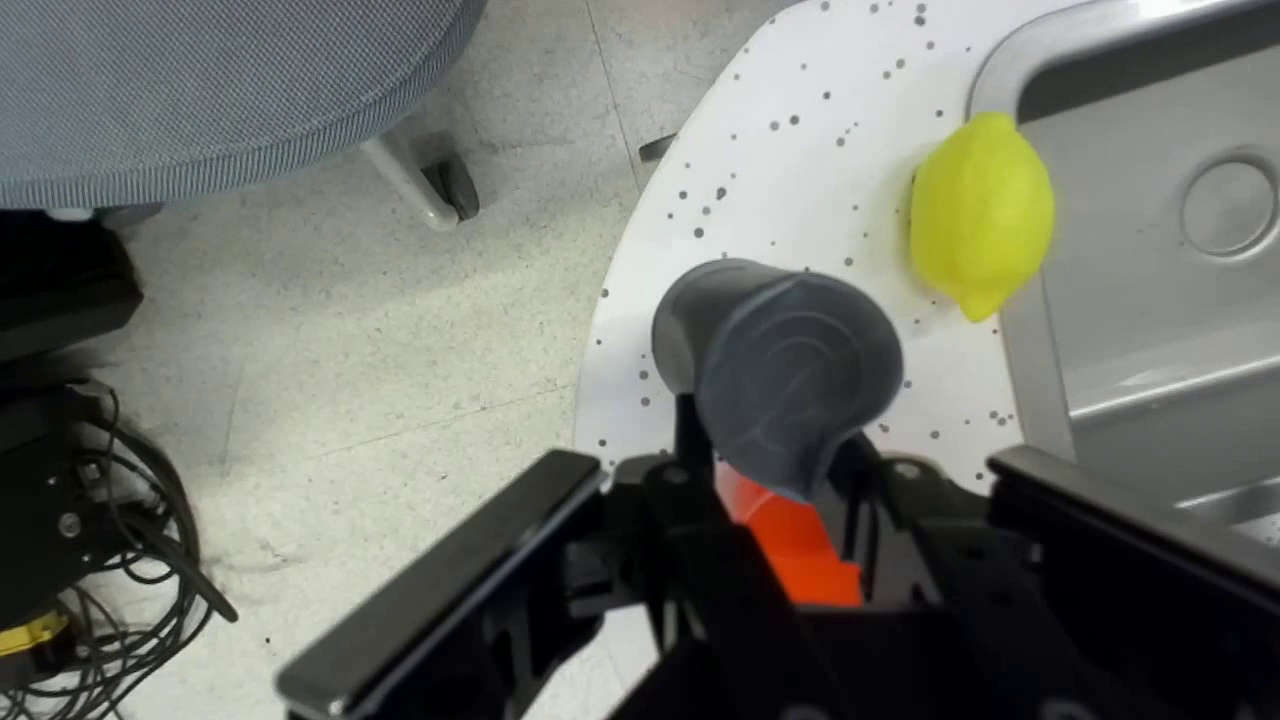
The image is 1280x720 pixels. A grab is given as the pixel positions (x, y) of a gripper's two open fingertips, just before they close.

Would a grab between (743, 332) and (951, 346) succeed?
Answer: No

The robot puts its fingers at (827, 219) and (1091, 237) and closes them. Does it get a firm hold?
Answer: Yes

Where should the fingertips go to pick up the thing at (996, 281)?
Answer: [[876, 103], [1038, 328]]

